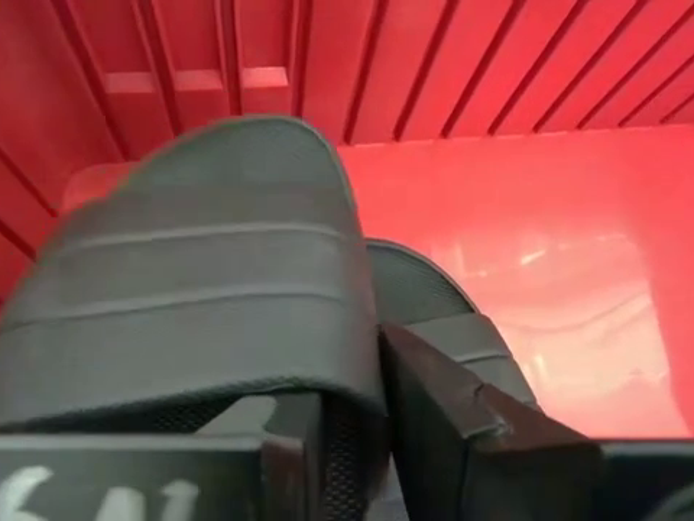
Prompt: To tow the matte black rubber slide sandal located at (x=198, y=290) closer to the centre of the photo, which side of it should the rope be tied to, right or left?
Response: right

Prompt: Suppose a toy car drives from the ribbed bright red plastic bin located at (x=603, y=248) straight to the photo's left side. Does it have to cross the middle of the photo?
Response: yes

